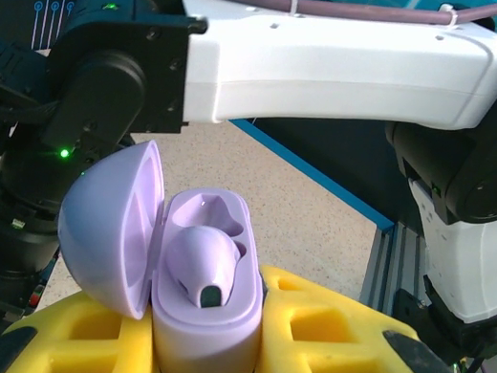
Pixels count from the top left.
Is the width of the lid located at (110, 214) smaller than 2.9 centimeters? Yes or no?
yes
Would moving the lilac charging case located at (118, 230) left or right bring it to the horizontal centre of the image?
right
